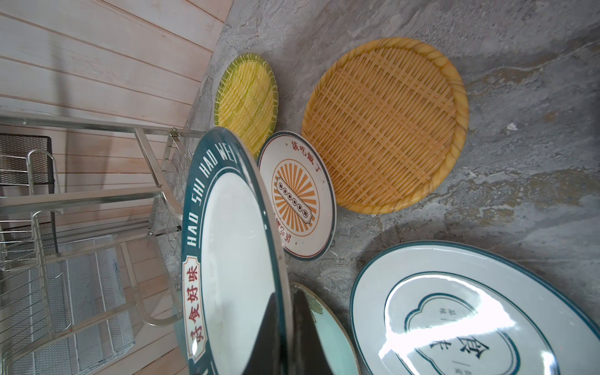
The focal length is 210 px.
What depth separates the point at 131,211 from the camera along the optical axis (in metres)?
0.800

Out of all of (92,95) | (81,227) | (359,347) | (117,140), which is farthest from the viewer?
(81,227)

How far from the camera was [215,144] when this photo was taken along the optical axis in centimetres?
15.2

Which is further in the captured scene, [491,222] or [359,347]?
[359,347]

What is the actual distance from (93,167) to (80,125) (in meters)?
0.326

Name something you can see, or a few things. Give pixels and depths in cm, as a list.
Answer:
- sunburst plate (296, 194): 32.7 cm
- woven plate (384, 127): 24.4 cm

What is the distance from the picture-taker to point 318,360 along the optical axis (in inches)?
2.41

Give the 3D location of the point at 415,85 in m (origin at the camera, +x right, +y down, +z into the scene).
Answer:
(0.133, -0.097, 0.218)

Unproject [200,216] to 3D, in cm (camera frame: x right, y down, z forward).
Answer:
(-8.3, 2.8, 19.9)

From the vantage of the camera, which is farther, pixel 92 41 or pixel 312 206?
pixel 92 41

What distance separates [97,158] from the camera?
572mm

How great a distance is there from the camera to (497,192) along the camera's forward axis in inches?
7.51

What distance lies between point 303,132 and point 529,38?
0.222m

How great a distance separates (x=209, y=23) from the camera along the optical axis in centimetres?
44.6

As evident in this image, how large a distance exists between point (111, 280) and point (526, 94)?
0.955 meters

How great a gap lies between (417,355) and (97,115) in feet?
2.383

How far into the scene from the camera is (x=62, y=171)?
55.1 cm

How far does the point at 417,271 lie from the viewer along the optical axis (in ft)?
0.767
